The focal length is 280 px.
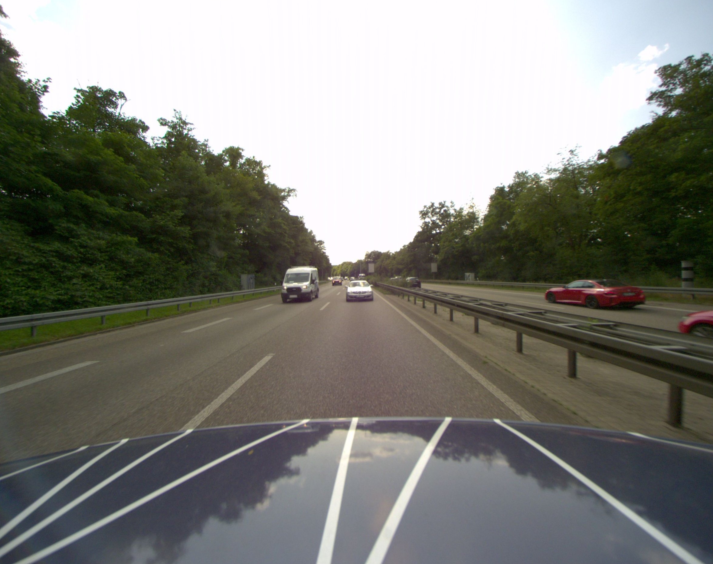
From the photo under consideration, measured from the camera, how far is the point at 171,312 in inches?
521

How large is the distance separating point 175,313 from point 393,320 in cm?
1054

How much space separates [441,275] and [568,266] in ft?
127

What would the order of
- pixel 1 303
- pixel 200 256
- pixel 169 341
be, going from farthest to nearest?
pixel 200 256
pixel 1 303
pixel 169 341

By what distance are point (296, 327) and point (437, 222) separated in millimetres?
58909

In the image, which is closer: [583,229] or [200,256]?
[200,256]

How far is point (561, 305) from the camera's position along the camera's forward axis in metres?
15.8

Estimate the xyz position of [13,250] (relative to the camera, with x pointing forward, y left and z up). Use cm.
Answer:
(939, 1172, 108)

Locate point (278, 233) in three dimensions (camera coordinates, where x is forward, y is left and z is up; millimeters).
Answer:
(33477, 9499, 5864)

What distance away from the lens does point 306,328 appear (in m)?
9.30

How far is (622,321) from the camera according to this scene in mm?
10596

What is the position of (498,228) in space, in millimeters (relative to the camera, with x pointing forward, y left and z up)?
(34469, -17756, 6708)

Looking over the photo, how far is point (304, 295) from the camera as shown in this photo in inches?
714

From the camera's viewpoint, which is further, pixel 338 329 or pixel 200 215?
pixel 200 215

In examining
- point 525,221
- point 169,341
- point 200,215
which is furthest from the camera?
point 525,221

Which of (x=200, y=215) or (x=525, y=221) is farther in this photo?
(x=525, y=221)

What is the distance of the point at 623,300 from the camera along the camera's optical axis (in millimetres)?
11656

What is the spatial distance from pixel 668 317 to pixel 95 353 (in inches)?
769

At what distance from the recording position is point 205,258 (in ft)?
68.4

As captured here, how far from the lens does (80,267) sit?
11495 millimetres

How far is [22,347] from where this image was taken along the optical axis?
23.1 feet

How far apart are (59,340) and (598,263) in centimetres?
3202

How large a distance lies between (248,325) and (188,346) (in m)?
3.04
